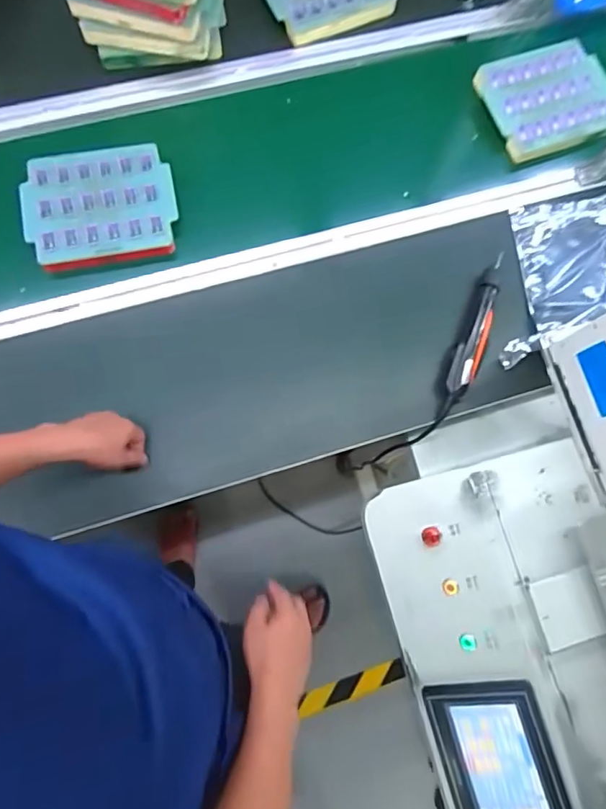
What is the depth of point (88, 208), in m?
0.813
